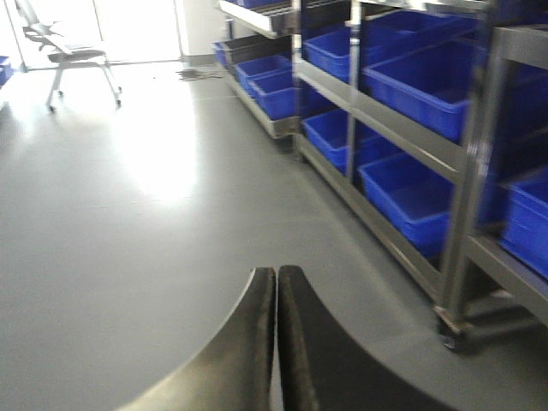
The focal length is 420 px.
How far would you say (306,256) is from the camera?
5.483ft

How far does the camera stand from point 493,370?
47.00 inches

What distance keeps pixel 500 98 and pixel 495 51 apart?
0.10m

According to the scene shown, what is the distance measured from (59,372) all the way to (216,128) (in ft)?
6.67

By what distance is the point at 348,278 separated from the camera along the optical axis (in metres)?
1.55

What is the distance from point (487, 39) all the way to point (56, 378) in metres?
1.39

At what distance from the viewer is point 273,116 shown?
2.43 m

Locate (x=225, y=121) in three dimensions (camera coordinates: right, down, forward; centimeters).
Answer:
(-35.6, -52.3, 311.3)

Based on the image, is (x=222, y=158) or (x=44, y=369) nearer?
(x=44, y=369)

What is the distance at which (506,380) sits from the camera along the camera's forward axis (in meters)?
1.16

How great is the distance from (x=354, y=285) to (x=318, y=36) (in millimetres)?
1297

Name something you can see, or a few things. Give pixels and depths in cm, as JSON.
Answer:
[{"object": "office chair", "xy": [73, 56], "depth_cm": 334.3}]

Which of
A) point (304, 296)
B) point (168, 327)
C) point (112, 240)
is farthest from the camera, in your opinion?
point (112, 240)

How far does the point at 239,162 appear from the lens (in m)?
2.48

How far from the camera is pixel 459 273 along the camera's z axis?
116.1 centimetres

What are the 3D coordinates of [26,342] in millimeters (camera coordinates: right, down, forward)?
(-762, 463, 1319)

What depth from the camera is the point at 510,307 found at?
4.551ft

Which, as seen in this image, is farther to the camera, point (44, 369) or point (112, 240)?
point (112, 240)
